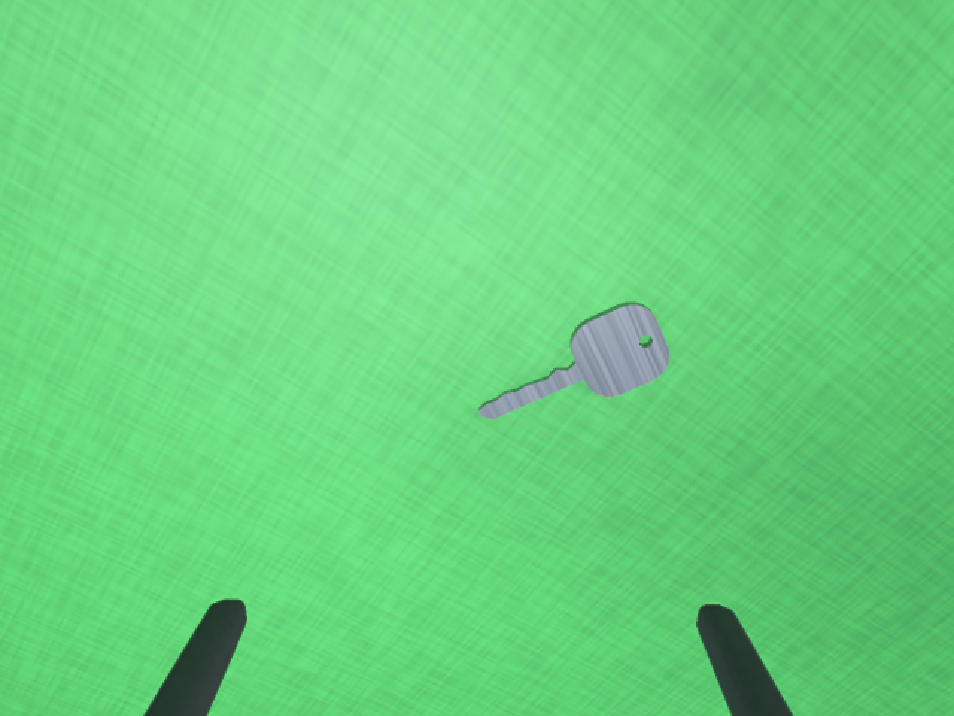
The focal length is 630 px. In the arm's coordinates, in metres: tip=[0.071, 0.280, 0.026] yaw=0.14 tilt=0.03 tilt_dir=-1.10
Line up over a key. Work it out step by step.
Key: at (599, 358)
Going straight down, the gripper lands at: (471, 390)
Offset right in the picture ~ 0.038 m
Offset up in the picture ~ 0.013 m
Picture right, in the arm's axes = (cos(yaw), sin(yaw)) = (cos(0.14), sin(0.14)) = (0.990, 0.140)
Picture up, in the arm's axes = (-sin(yaw), cos(yaw)) = (-0.140, 0.990)
Move = offset right * picture right + offset up * picture up = 0.038 * (0.990, 0.140) + 0.013 * (-0.140, 0.990) = (0.036, 0.018) m
Target = tip + move = (0.071, 0.280) + (0.036, 0.018) = (0.107, 0.298) m
Length of the move = sqrt(0.036**2 + 0.018**2) = 0.040 m
Lined up to begin with (within 0.02 m)? 0.040 >= 0.02, so no
